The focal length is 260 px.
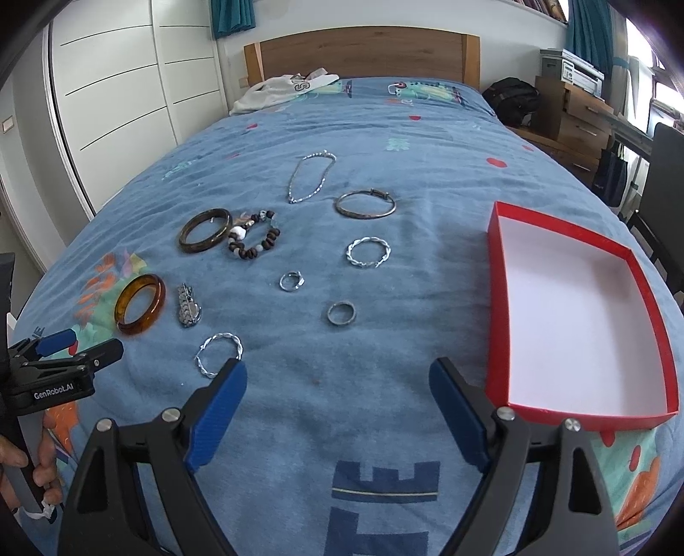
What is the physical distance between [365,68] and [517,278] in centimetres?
170.2

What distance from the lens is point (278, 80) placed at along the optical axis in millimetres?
1110

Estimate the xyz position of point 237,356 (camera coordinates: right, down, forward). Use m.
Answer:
(-0.074, 0.050, 0.180)

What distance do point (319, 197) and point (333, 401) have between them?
244 millimetres

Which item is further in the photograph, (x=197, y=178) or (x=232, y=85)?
(x=232, y=85)

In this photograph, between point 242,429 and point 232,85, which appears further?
point 232,85

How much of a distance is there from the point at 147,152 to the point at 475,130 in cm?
147.0

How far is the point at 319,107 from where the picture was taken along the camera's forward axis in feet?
2.829

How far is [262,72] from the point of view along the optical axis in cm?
131.1

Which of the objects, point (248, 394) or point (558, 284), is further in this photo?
point (558, 284)

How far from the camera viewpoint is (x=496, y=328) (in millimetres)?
154

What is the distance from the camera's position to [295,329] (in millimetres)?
188

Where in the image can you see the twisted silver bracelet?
(218,353)

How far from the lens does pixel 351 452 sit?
130 mm

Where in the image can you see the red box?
(581, 316)

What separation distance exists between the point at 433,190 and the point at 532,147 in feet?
1.973

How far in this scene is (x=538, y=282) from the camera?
0.638 feet

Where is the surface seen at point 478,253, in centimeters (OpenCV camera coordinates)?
(13.3, -3.2, 22.2)

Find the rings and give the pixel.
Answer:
(340, 313)

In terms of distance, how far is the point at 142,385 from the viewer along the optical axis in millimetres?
163
